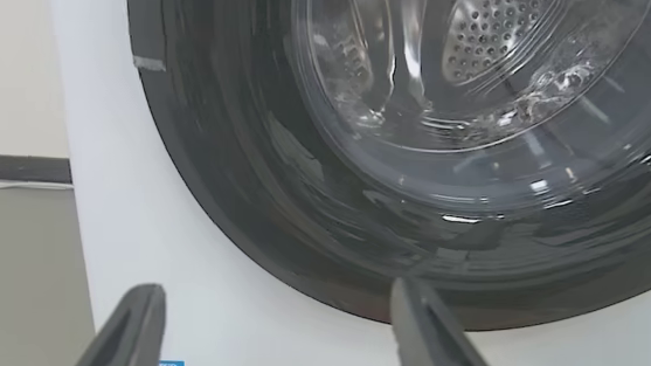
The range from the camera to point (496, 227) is 46.1 cm.
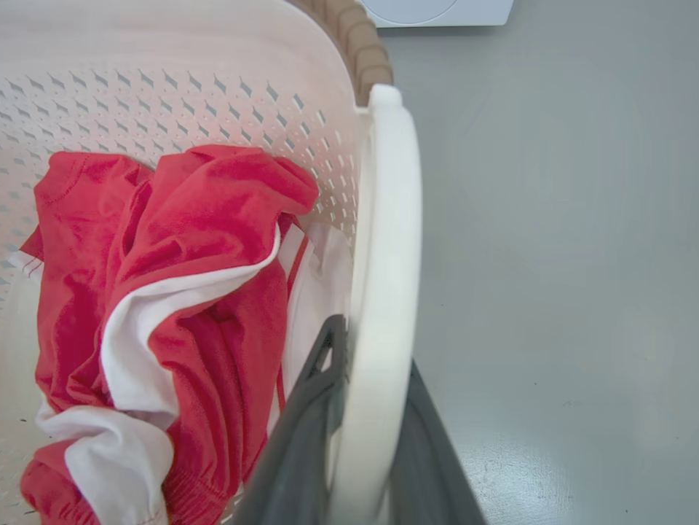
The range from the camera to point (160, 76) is 14.3 cm.
